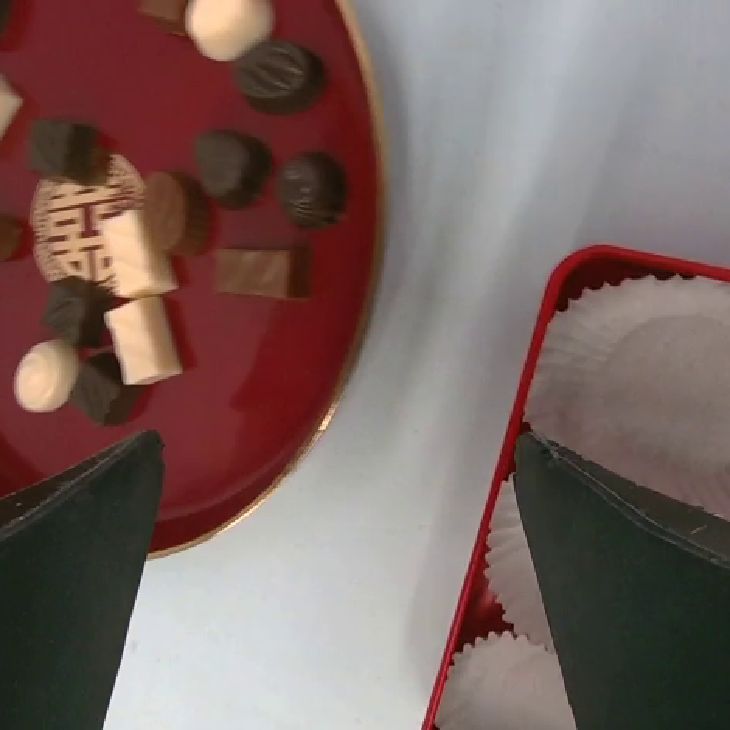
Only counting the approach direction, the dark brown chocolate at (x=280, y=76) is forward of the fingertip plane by 5.8 in.
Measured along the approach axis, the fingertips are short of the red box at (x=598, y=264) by 2.7 in.
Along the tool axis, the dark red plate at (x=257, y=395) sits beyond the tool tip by 2.9 in.
